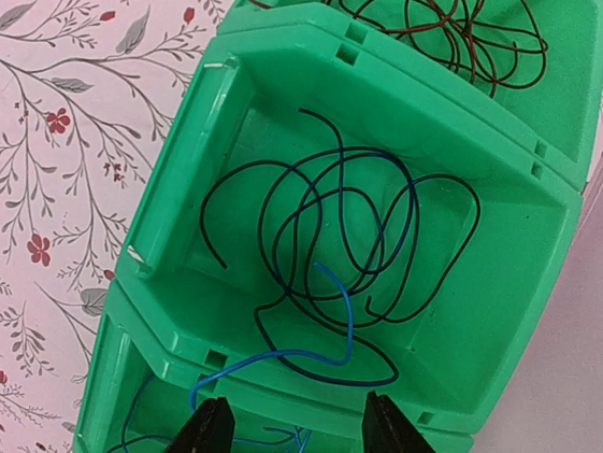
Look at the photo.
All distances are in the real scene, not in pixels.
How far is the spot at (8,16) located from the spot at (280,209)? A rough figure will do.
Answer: Around 223 millimeters
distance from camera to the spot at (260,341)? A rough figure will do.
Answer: Around 135 millimeters
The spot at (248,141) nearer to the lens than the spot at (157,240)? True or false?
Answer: False
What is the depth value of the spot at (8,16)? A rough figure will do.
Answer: Around 157 millimeters
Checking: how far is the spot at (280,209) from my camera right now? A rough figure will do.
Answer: Around 191 millimeters
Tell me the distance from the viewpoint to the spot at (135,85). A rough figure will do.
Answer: Around 177 millimeters
